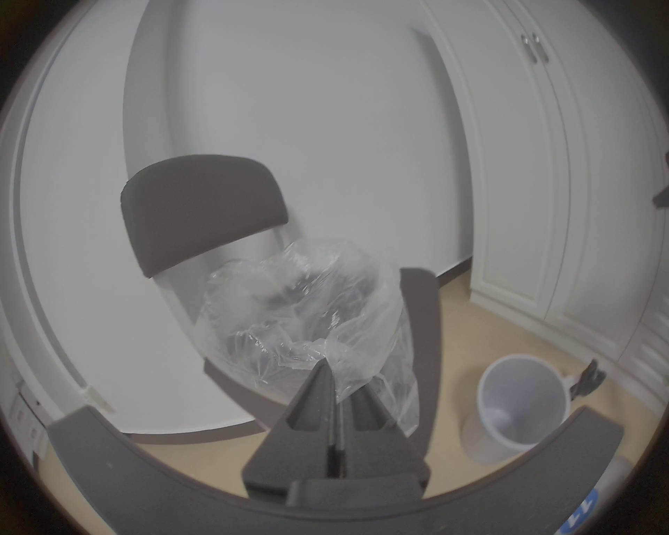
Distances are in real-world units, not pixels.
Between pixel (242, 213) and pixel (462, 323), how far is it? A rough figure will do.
958 mm
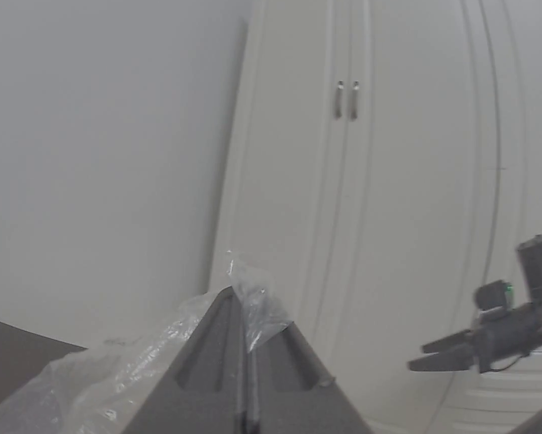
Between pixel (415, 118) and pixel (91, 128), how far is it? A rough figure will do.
894 mm
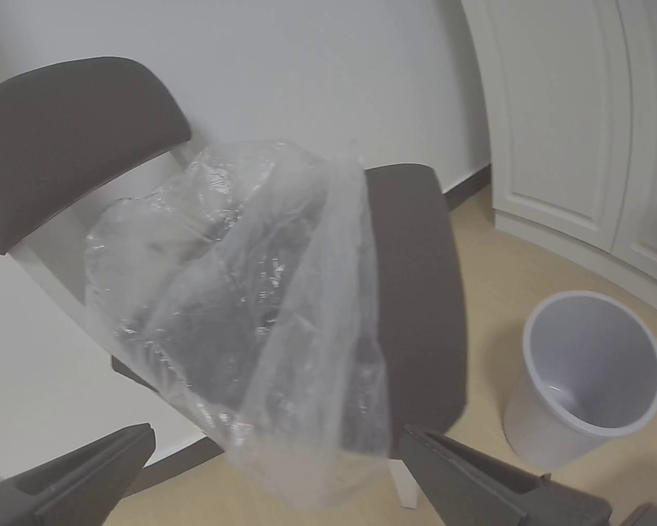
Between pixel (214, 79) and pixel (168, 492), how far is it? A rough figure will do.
994 mm
